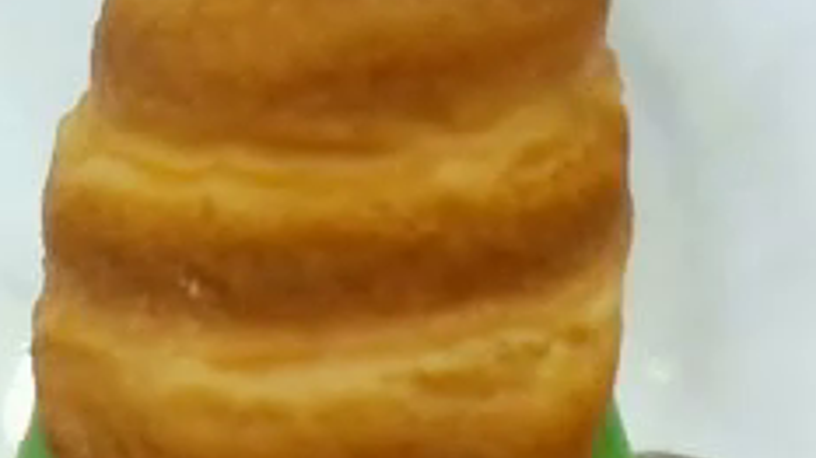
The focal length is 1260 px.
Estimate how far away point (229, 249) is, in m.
0.102
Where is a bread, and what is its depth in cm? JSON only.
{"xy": [337, 194], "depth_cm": 10.2}
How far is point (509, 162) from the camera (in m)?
0.103
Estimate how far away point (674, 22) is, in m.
0.177
